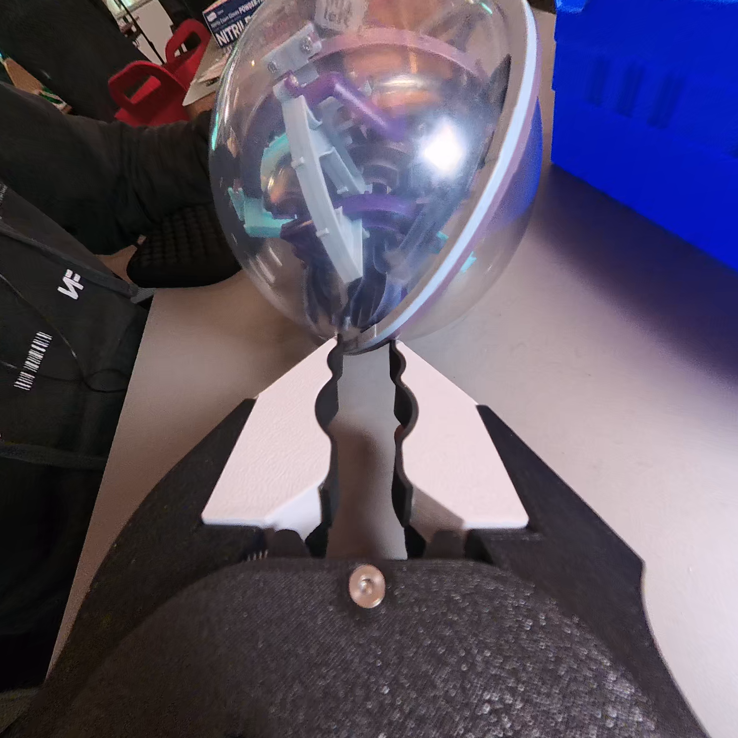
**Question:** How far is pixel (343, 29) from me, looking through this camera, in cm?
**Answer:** 11 cm

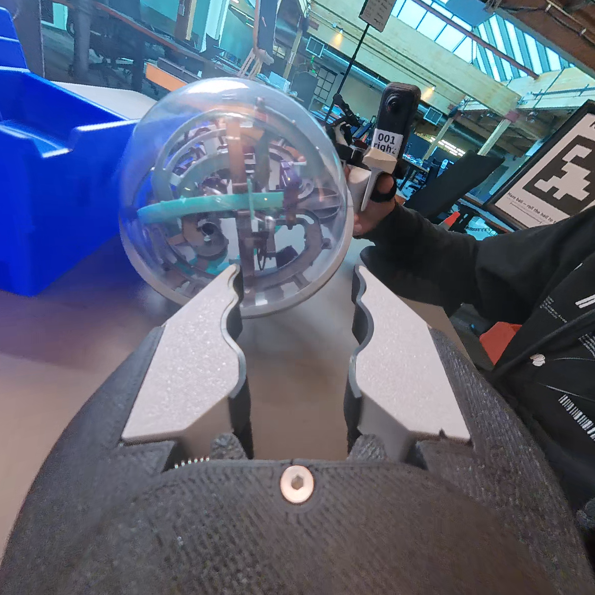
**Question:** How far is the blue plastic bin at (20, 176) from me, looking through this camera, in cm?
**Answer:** 12 cm

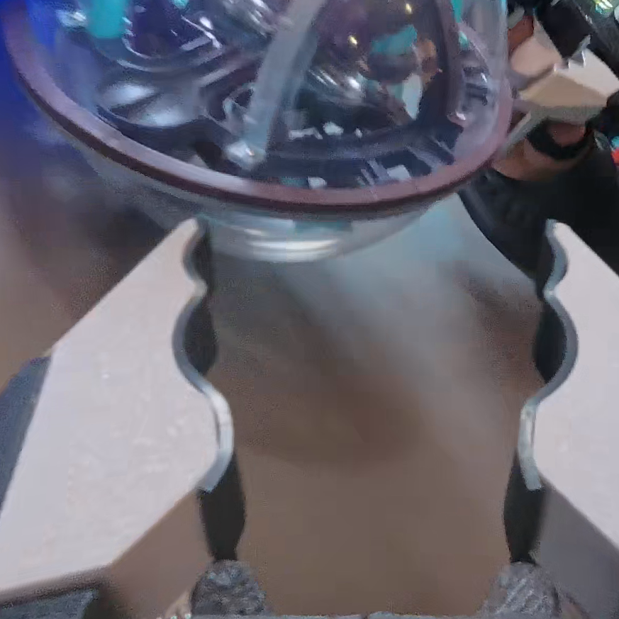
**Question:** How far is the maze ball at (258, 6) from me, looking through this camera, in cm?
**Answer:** 16 cm

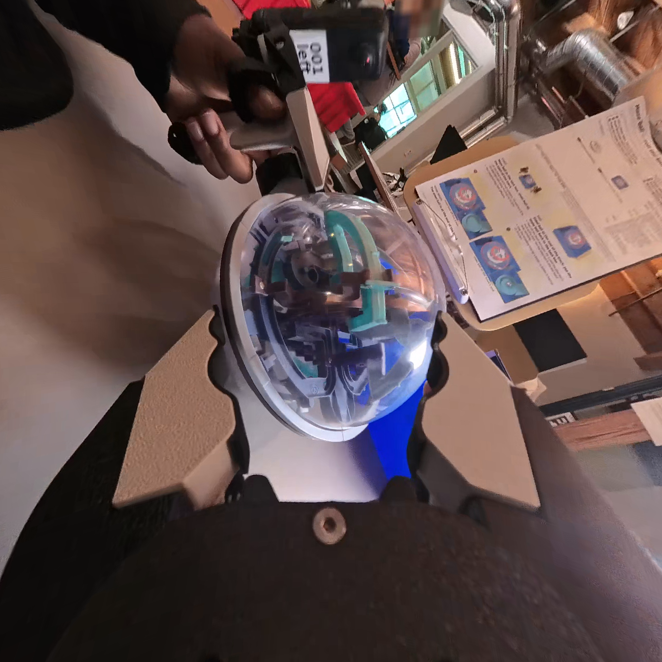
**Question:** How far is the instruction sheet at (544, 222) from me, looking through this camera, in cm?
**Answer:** 49 cm

